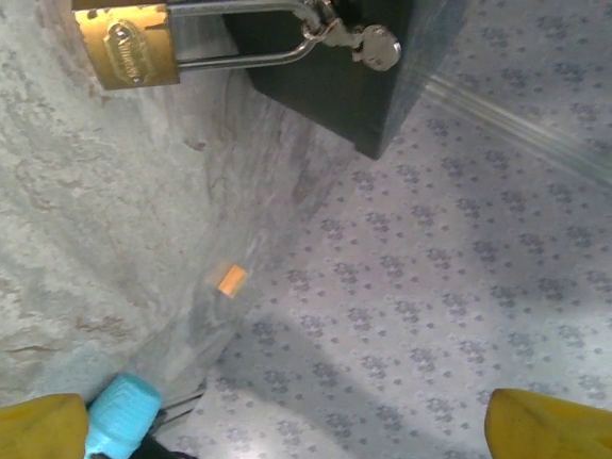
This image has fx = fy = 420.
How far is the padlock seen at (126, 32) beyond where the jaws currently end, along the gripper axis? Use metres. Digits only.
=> 0.07
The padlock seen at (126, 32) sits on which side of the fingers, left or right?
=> left
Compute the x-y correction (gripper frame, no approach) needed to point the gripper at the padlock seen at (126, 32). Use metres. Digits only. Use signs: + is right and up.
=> [-0.05, 0.08]
